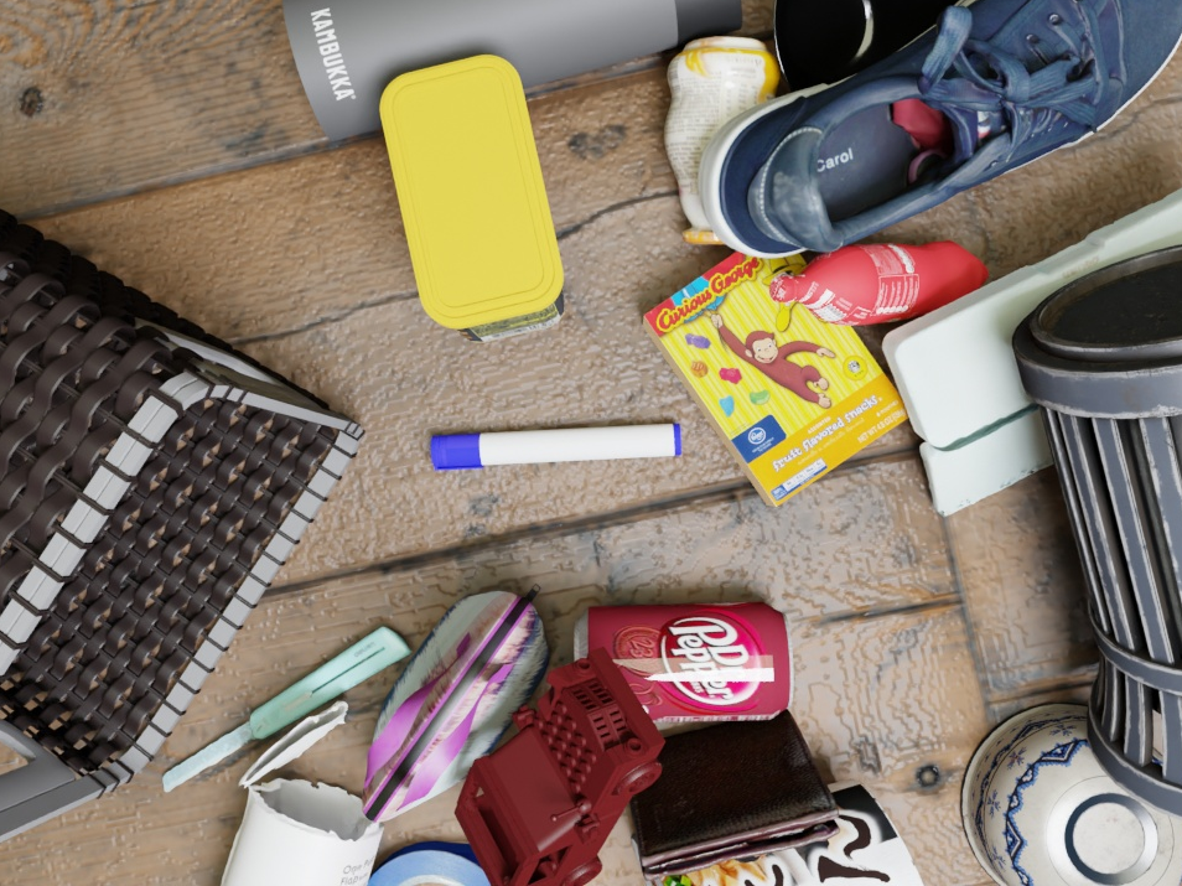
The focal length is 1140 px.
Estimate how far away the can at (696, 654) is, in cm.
62.0
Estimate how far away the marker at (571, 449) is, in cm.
65.0
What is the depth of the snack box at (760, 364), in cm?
63.3
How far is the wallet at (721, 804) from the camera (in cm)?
59.0
